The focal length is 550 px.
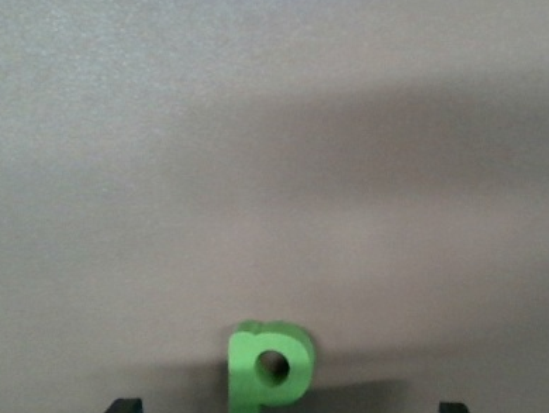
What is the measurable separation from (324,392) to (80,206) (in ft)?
0.300

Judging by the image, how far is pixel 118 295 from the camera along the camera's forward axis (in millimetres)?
168

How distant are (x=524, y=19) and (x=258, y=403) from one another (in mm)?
130

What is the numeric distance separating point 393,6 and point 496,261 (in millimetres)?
76

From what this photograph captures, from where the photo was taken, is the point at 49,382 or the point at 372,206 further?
the point at 49,382

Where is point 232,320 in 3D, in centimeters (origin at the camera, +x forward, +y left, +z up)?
(16.5, 1.2, -3.4)

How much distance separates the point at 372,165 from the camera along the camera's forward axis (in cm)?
15.0

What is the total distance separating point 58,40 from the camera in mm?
154

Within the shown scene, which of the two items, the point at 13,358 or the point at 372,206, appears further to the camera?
the point at 13,358

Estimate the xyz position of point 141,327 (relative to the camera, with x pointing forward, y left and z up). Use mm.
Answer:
(170, 40, -37)

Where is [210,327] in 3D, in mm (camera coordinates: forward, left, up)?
(167, 19, -37)

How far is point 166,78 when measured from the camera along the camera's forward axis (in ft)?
0.500

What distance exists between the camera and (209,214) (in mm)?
159

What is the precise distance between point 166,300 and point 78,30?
7.9cm

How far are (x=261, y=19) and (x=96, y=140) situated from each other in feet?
0.187

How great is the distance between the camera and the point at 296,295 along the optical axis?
161 mm

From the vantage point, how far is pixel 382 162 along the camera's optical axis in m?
0.149

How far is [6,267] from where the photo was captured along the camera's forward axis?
0.171 metres

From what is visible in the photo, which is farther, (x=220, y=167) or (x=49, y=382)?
(x=49, y=382)

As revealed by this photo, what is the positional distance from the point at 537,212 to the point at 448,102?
40 millimetres

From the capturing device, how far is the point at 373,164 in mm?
150
